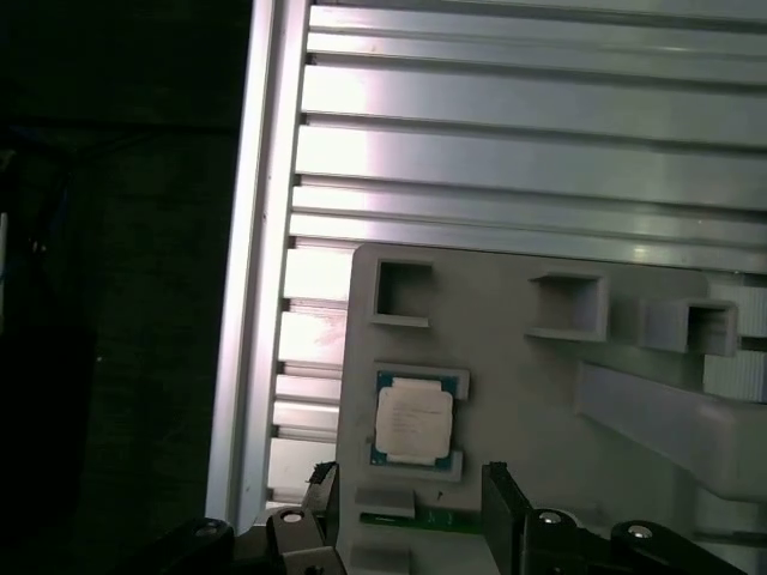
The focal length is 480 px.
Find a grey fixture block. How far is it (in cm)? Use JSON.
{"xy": [573, 296], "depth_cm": 28.3}
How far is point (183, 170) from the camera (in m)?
1.149
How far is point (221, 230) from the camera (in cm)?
114.1
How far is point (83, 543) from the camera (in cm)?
113.4
